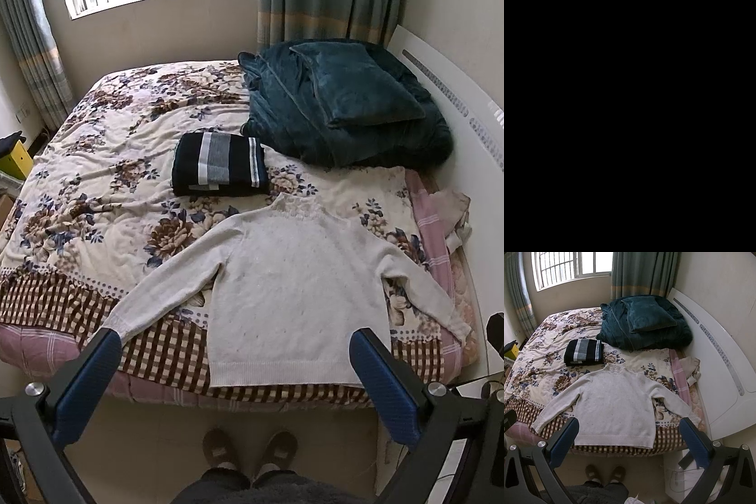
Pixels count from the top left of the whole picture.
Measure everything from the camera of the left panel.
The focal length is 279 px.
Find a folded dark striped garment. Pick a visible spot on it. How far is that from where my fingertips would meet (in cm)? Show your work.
Where the fingertips would meet: at (234, 318), depth ≈ 13.1 cm
Folded dark striped garment: at (219, 165), depth ≈ 86.3 cm
Ahead = object depth − fingertip depth = 86.3 − 13.1 = 73.2 cm
Right of the fingertips ≈ -4.9 cm
Down from the fingertips ≈ -29.6 cm
Distance = √(ahead² + right² + down²) = √(73.2² + (-4.9)² + (-29.6)²) = 79.1 cm
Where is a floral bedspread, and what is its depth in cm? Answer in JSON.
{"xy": [104, 166], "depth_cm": 100.9}
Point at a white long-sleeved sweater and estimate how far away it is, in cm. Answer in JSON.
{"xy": [290, 284], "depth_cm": 71.0}
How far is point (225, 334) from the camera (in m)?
0.644
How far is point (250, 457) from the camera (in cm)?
83.4
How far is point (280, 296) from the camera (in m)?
0.691
